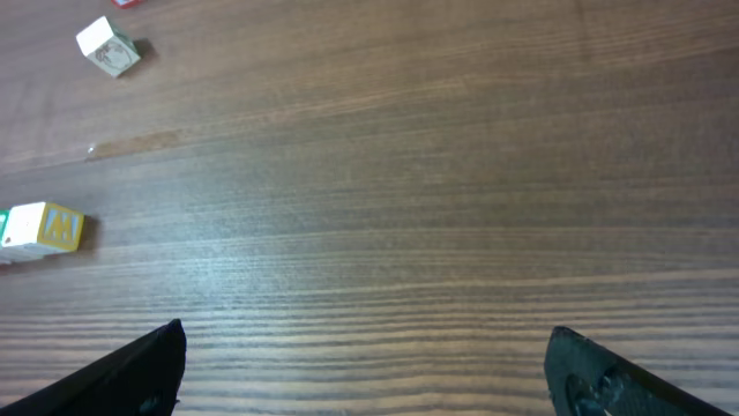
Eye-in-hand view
### how far left or right do the fingers have to go to be in line with the cube @ (x=106, y=45)
I need it in inches. Answer in JSON. Positive means right.
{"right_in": -8.5}

### How far does the TCP still need to travel forward to reach the level of the cube @ (x=106, y=45), in inches? Answer in JSON.
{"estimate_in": 10.2}

### In the wrist-mounted camera's frame, is an up or a down shift needed to point at the cube @ (x=106, y=45)? Answer in JSON.
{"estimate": "up"}

